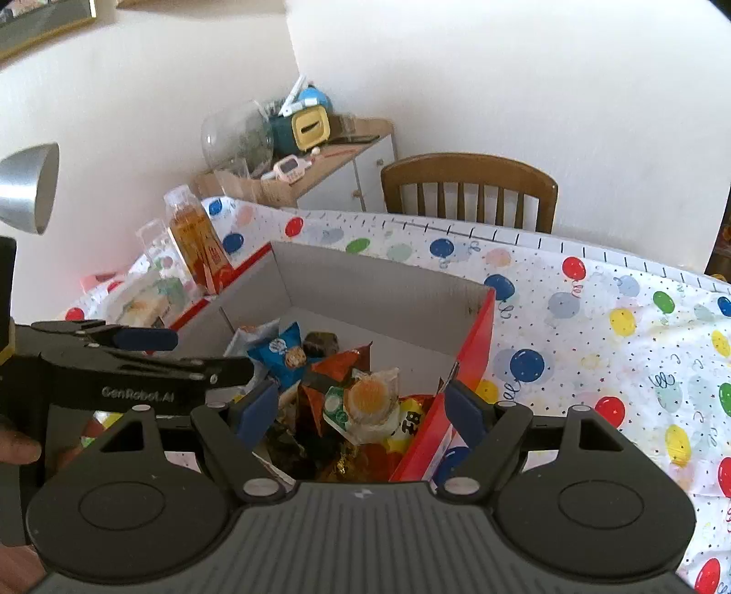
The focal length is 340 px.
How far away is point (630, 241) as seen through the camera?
907 millimetres

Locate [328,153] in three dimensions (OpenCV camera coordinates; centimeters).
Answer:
(-9.6, -44.3, 93.0)

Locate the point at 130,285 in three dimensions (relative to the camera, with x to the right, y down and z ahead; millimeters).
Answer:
(-327, -28, 404)

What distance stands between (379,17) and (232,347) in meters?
1.101

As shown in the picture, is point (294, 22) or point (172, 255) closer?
point (172, 255)

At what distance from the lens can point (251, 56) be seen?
0.854 meters

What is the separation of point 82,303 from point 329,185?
2.096ft

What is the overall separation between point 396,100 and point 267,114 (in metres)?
0.431

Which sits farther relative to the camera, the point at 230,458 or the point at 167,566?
the point at 230,458

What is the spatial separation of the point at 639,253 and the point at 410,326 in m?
1.107

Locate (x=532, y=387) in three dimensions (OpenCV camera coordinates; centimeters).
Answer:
(17.1, 8.2, 30.5)

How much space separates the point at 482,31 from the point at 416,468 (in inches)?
43.46

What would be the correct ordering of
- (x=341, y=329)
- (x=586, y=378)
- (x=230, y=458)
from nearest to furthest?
(x=230, y=458)
(x=586, y=378)
(x=341, y=329)

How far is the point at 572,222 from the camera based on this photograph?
99.4cm

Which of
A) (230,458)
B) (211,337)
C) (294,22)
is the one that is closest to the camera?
(230,458)

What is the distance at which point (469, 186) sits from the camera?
0.799 metres

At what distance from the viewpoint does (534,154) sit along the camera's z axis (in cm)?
91.8

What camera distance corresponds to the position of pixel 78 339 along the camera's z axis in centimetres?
16.3

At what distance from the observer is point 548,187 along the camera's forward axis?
2.084ft

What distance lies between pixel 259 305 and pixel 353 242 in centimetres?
21.8

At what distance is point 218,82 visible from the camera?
0.784 m

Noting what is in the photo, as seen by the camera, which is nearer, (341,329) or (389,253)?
(341,329)

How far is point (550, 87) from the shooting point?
747 millimetres
